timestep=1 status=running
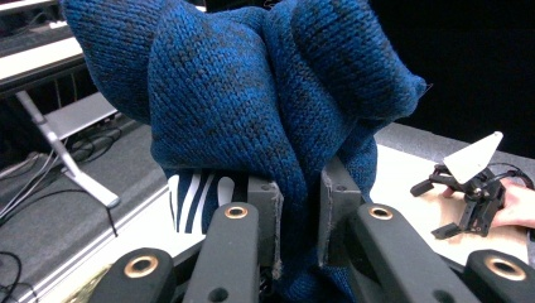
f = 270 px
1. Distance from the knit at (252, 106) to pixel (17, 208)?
1.933 m
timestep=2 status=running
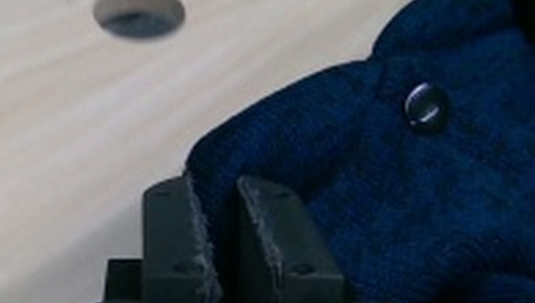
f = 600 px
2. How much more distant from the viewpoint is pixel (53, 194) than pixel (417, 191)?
0.101 m
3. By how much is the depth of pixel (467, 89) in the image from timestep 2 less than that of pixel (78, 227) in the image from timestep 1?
1.168 m
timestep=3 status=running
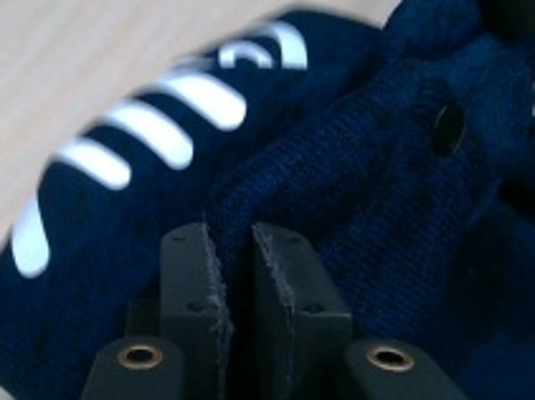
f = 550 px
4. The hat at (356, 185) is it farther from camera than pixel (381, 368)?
yes
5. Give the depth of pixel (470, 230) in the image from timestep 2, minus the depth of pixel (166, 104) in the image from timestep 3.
-0.020 m
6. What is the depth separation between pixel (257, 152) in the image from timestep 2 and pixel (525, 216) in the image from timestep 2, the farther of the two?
0.025 m
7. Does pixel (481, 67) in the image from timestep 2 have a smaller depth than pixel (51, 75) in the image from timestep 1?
yes
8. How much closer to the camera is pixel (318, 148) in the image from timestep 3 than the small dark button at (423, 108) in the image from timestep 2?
0.036 m
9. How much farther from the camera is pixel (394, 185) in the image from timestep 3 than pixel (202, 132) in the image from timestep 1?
0.042 m
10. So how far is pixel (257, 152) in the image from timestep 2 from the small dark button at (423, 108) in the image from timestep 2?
0.055 m
